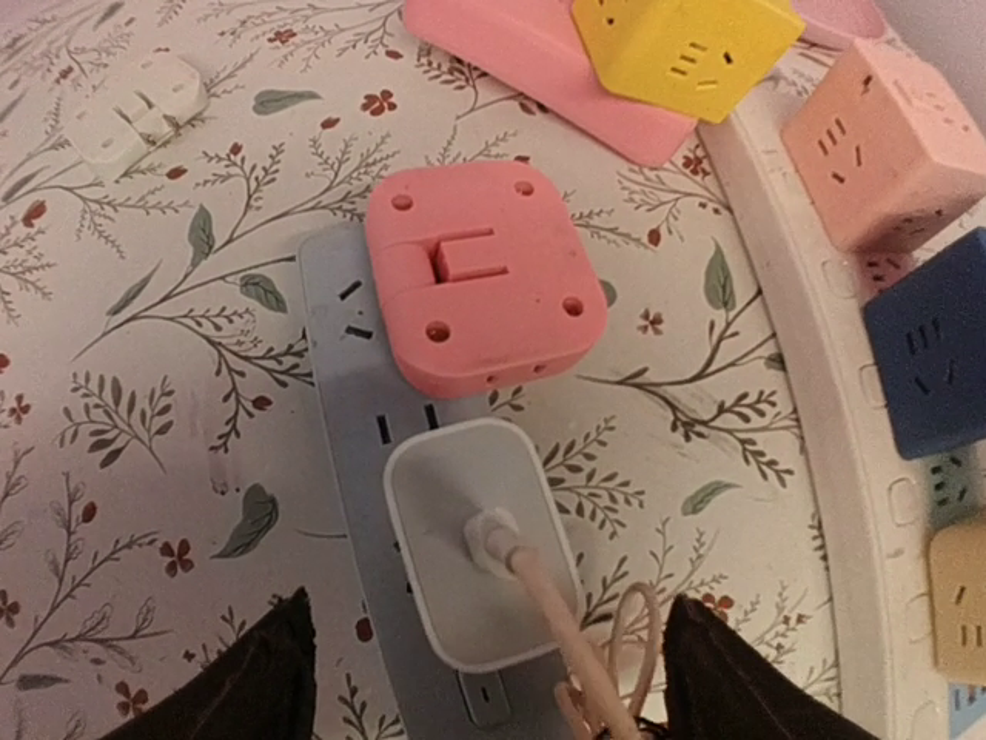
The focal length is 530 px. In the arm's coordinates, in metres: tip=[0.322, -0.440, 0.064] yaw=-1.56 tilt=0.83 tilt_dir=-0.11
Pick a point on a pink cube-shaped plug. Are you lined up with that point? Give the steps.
Pink cube-shaped plug: at (885, 145)
Where the gripper would land if lowered straight down: (490, 629)
Offset right in the picture: about 0.129 m
Offset up in the picture: about 0.129 m
Picture right, in the arm's axes = (cos(yaw), sin(yaw)) = (cos(-1.56), sin(-1.56)) = (0.011, -1.000)
Picture up, in the arm's axes = (-sin(yaw), cos(yaw)) = (1.000, 0.011)
Move = offset right * picture right + offset up * picture up = 0.129 * (0.011, -1.000) + 0.129 * (1.000, 0.011) = (0.130, -0.128) m
Target = tip + move = (0.322, -0.440) + (0.130, -0.128) = (0.452, -0.568) m
Distance to move = sqrt(0.130^2 + (-0.128)^2) = 0.182 m
Lined up (within 0.02 m)? 0.182 >= 0.02, so no
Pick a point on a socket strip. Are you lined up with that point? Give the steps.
Socket strip: at (372, 409)
Where the gripper would land if lowered straight down: (490, 629)
Offset right in the picture: about -0.027 m
Offset up in the picture: about 0.051 m
Picture right, in the arm's axes = (cos(yaw), sin(yaw)) = (cos(-1.56), sin(-1.56)) = (0.011, -1.000)
Picture up, in the arm's axes = (-sin(yaw), cos(yaw)) = (1.000, 0.011)
Move = offset right * picture right + offset up * picture up = -0.027 * (0.011, -1.000) + 0.051 * (1.000, 0.011) = (0.051, 0.028) m
Target = tip + move = (0.322, -0.440) + (0.051, 0.028) = (0.373, -0.412) m
Distance to move = sqrt(0.051^2 + 0.028^2) = 0.058 m
Lined up (within 0.02 m)? 0.058 >= 0.02, so no
